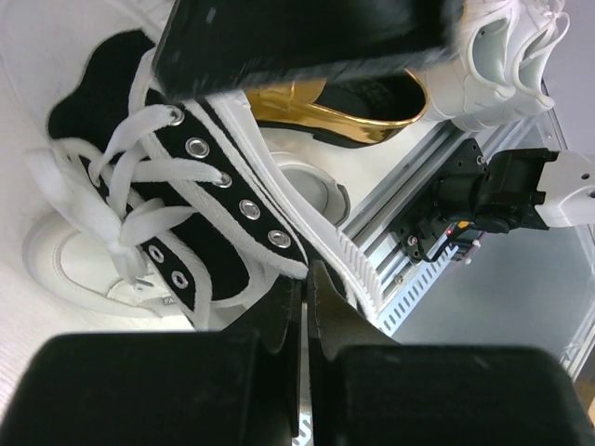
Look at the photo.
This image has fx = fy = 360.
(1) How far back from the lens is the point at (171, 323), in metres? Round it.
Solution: 0.34 m
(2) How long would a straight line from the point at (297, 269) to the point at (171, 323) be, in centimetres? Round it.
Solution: 25 cm
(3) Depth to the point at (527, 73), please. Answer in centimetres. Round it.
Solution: 44 cm
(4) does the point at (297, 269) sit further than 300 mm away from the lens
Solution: nope
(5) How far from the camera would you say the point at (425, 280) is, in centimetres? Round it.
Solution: 50 cm
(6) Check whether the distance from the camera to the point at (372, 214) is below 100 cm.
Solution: yep
